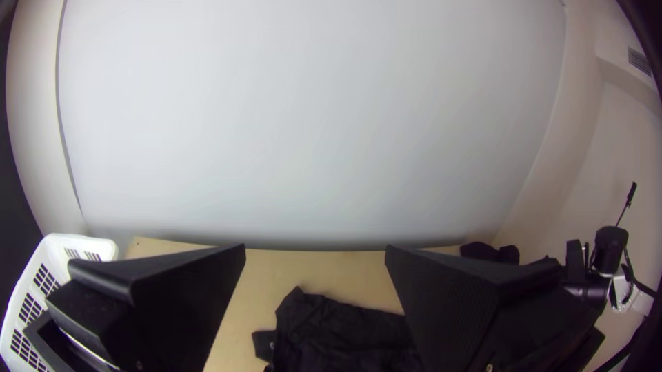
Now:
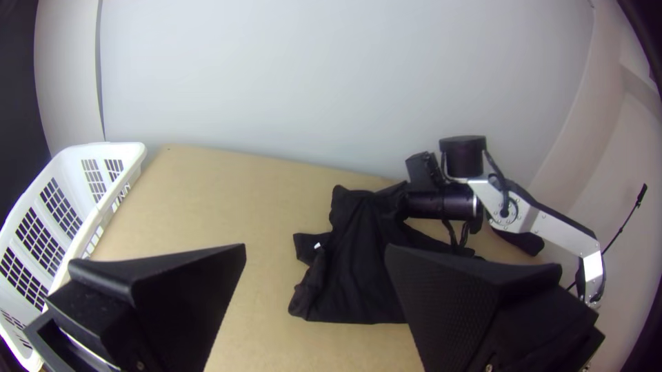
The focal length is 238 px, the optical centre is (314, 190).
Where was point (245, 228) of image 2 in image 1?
hidden
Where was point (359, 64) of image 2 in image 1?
[308, 141]
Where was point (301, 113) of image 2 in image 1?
[257, 197]
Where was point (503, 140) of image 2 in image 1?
[476, 181]
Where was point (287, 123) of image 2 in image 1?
[245, 207]
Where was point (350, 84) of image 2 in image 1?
[301, 163]
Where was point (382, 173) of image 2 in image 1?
[349, 240]
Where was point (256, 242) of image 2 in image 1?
[221, 342]
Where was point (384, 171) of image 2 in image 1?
[350, 237]
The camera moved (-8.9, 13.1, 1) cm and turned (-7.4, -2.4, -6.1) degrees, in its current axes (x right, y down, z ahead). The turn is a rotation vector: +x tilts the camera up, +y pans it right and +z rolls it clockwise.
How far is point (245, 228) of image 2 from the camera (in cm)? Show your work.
In image 1: hidden, so can't triangulate
Depth by eye: about 40.5 cm
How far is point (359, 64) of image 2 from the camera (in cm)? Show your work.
In image 1: (308, 141)
Lens distortion: too large to triangulate
Depth by eye: about 53.9 cm
